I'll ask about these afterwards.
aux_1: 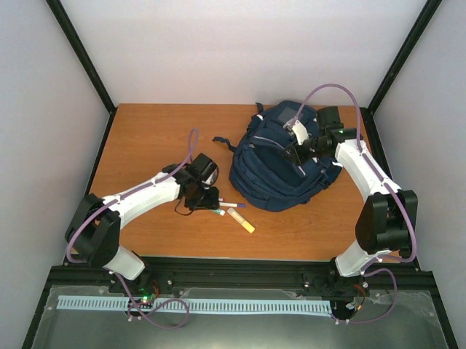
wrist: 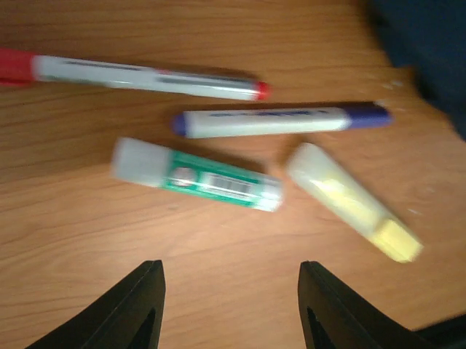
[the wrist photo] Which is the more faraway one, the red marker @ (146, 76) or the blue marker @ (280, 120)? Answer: The blue marker
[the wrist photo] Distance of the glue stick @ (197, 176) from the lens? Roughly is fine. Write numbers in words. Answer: Thirteen centimetres
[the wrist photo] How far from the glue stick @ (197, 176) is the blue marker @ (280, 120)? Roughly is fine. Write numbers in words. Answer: Five centimetres
